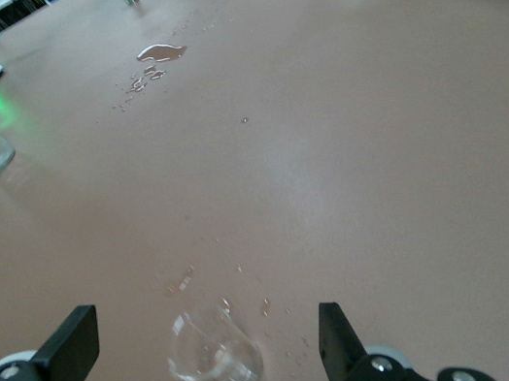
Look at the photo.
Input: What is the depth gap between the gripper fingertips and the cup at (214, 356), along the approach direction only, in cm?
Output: ~12.6 cm
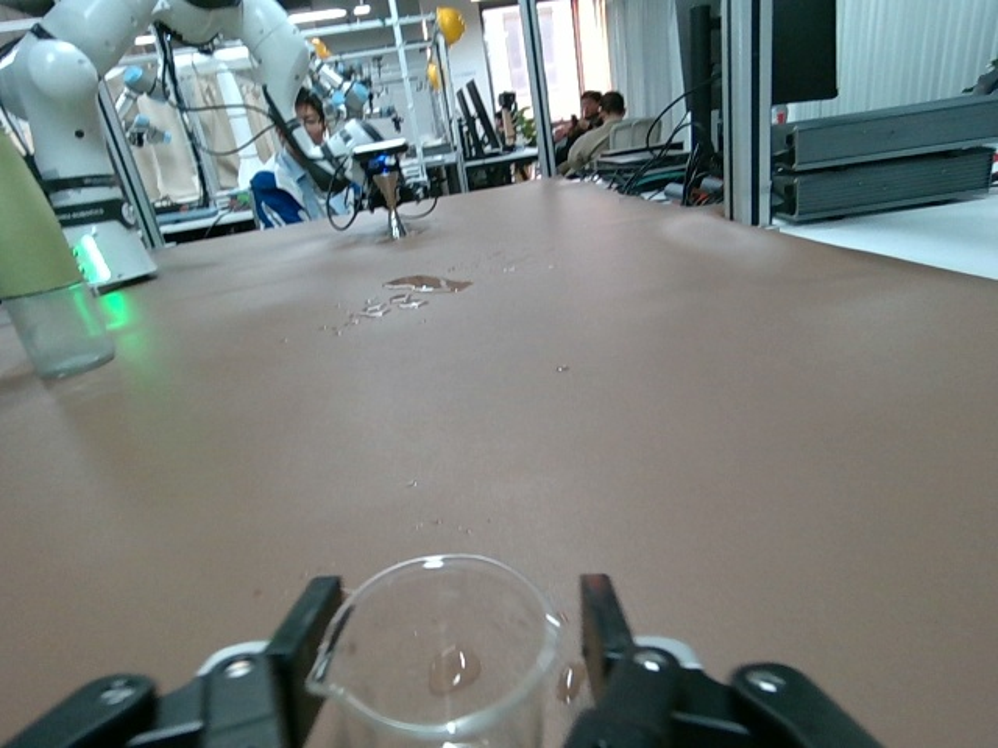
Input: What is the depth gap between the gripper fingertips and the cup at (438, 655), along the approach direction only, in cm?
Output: ~3.3 cm
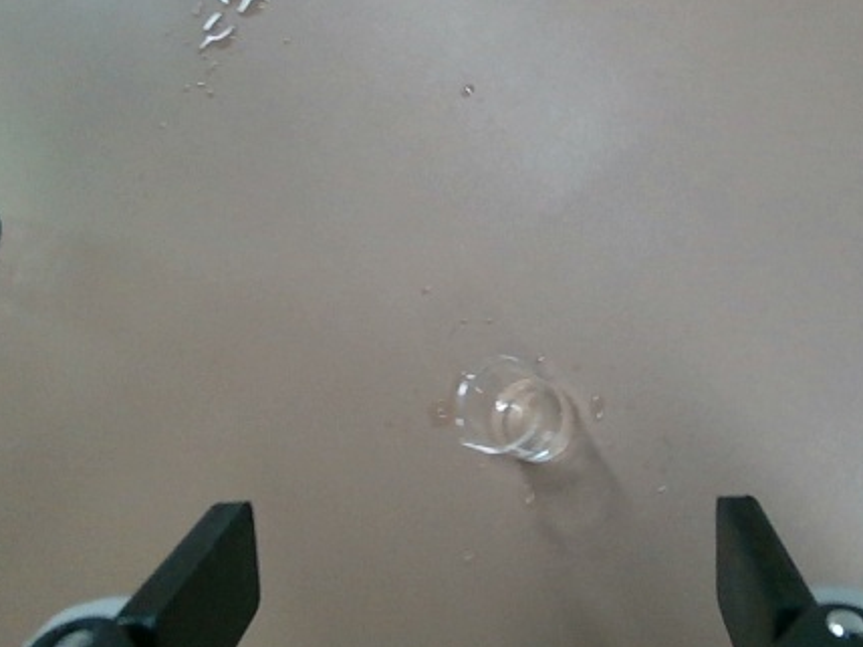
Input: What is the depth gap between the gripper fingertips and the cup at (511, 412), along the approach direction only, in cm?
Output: ~29.0 cm
